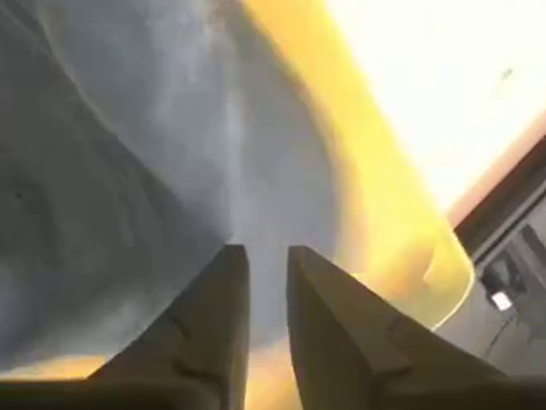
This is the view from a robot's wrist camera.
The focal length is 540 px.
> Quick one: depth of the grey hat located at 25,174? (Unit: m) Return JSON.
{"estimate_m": 0.165}
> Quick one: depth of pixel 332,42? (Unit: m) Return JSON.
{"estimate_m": 0.230}
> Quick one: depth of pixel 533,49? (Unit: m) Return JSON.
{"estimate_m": 0.297}
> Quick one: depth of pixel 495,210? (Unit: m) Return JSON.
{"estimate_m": 0.345}
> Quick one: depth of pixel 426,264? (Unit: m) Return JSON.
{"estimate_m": 0.249}
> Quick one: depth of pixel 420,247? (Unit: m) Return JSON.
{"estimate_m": 0.250}
